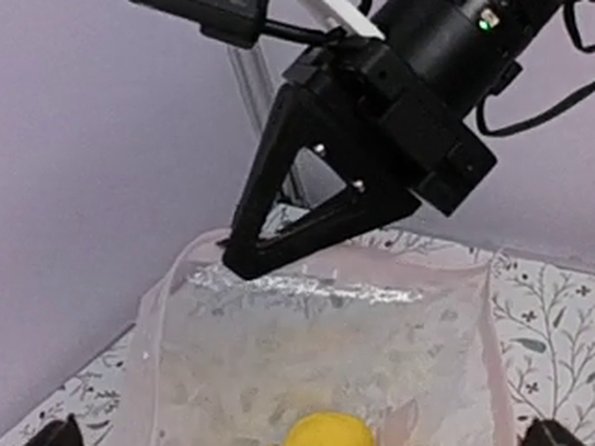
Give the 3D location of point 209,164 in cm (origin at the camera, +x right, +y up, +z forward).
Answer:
(-11.2, 7.4, 79.7)

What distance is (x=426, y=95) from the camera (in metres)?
0.207

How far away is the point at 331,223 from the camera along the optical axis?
0.253 m

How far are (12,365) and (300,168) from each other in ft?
1.513

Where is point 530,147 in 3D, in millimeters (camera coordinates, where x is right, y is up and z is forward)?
(245, 75, 631)

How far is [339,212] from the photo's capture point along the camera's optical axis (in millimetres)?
252

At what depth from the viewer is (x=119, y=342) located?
69.9 cm

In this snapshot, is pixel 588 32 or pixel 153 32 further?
pixel 153 32

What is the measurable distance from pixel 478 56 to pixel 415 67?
26 mm

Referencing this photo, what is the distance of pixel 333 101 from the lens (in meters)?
0.231

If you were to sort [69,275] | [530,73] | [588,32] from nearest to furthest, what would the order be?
[588,32] < [530,73] < [69,275]

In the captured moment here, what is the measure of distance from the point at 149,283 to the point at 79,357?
0.126 metres

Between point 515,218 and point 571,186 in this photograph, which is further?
point 515,218

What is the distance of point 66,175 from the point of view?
0.643 m

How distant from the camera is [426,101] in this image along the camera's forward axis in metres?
0.208

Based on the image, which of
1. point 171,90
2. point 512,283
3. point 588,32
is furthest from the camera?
point 171,90

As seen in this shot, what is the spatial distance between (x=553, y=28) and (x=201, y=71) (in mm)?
422

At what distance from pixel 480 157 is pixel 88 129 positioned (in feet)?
1.740

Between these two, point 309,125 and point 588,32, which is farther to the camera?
point 588,32

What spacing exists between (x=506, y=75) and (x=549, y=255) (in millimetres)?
475

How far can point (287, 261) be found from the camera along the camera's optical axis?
0.261 meters

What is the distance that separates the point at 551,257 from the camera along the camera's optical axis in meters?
0.671

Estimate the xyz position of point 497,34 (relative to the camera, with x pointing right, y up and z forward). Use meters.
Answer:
(0.077, 0.071, 0.227)
